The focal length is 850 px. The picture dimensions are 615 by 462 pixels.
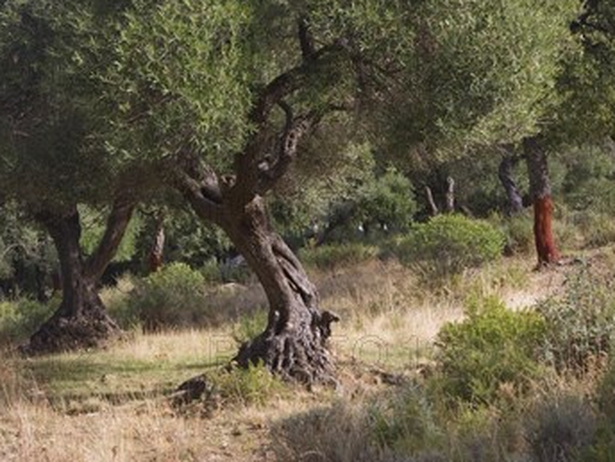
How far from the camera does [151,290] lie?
18.0 metres

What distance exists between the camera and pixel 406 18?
7.15 metres

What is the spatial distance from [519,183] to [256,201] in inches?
909

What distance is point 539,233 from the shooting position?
15.9 m

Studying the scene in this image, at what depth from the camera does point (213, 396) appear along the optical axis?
8.16 meters

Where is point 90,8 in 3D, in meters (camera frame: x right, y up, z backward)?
(-1.75, 1.81, -7.11)

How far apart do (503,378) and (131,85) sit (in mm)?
3683

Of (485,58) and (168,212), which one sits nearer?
(485,58)

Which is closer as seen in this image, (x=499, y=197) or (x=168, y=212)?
(x=168, y=212)

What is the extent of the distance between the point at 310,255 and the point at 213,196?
14.4m

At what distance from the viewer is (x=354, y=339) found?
1097 cm

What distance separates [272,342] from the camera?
8814 millimetres

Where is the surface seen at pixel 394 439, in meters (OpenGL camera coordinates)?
(0.56, -1.35, -5.51)

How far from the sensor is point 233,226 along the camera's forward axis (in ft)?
29.3

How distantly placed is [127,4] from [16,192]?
4213 mm

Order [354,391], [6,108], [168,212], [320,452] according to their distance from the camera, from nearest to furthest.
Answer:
[320,452], [354,391], [6,108], [168,212]

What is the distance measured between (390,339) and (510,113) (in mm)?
4198

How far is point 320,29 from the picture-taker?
726cm

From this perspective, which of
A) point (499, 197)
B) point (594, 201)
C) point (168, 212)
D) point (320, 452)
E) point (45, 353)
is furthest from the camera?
point (499, 197)

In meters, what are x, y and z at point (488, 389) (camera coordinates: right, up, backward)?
(1.38, -1.20, -6.37)

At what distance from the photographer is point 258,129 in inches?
311

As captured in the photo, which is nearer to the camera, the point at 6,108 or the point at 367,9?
the point at 367,9

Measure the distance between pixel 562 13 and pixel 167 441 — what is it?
21.7 ft
